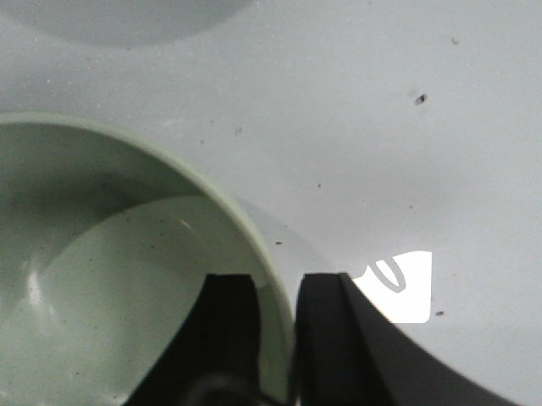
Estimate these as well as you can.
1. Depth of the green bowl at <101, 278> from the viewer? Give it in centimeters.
15.9
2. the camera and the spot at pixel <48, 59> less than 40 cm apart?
Yes.
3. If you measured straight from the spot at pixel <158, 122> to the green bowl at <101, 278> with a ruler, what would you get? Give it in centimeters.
6.4
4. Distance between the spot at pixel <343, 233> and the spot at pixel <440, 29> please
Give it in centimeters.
8.3
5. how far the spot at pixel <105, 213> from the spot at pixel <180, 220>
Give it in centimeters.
2.8
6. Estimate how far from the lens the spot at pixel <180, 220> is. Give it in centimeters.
15.5
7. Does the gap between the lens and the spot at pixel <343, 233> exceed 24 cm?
No.
